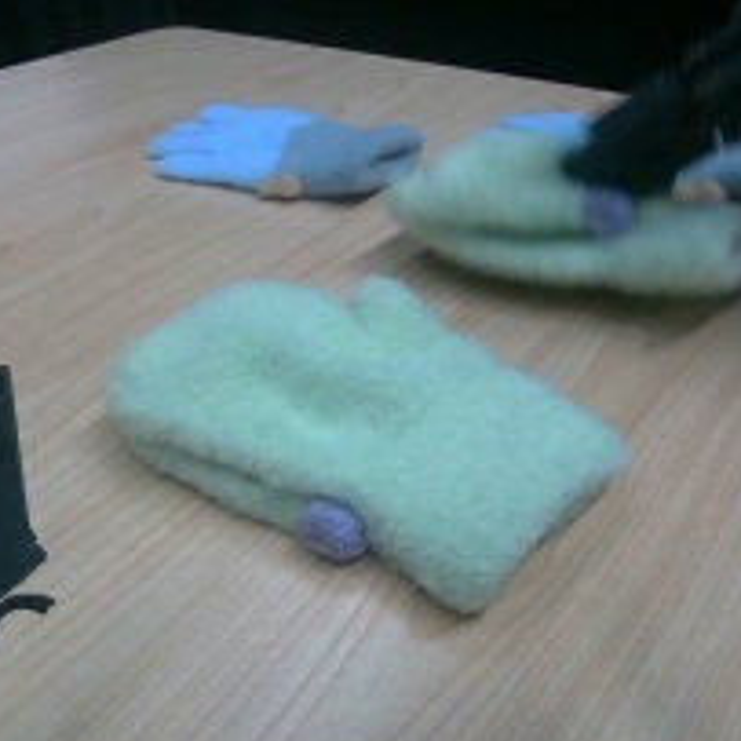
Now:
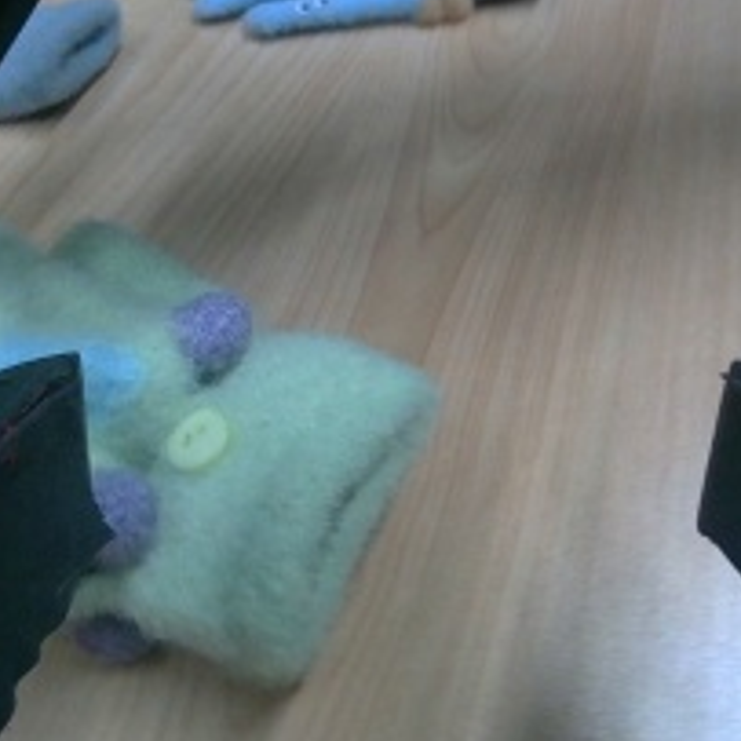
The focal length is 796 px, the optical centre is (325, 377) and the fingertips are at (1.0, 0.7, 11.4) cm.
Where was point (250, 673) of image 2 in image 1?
[441, 596]
